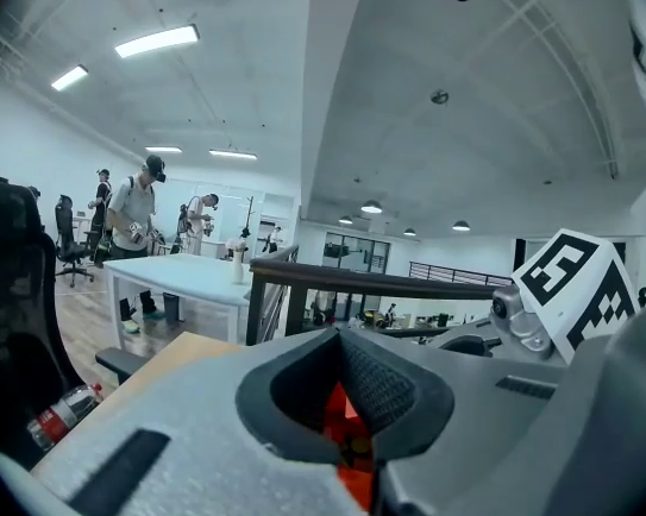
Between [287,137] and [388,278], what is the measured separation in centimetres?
435.9

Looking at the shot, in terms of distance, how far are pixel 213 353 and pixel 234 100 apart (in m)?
4.173

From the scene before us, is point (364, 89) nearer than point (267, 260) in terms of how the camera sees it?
No

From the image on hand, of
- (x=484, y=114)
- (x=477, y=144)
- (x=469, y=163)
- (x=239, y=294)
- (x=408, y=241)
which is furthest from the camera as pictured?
(x=408, y=241)

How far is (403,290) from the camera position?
0.684m

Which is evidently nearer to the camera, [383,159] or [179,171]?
[383,159]

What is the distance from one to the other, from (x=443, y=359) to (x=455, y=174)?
15.555 ft

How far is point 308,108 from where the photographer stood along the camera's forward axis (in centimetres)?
115.1

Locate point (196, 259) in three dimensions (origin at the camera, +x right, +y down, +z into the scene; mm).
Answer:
(-1198, 35, 1542)

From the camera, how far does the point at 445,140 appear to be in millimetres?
2430

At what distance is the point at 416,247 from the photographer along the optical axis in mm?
6976

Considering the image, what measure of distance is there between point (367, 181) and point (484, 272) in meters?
4.817

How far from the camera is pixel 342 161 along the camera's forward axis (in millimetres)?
3933

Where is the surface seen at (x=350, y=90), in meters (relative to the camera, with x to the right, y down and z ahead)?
(0.367, -2.465, 1.999)

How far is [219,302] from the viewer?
2.912 ft

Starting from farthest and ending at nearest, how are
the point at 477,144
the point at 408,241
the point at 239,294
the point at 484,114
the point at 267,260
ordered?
the point at 408,241 → the point at 477,144 → the point at 484,114 → the point at 239,294 → the point at 267,260

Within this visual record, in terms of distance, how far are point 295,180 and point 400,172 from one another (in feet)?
8.921

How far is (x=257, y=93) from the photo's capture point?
7.860 feet

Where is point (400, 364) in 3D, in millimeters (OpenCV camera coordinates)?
(31, 45, 65)

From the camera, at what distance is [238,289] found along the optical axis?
3.343 feet

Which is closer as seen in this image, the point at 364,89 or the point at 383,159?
the point at 364,89

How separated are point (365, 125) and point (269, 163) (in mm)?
2692

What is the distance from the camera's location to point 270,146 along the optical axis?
3.940 meters
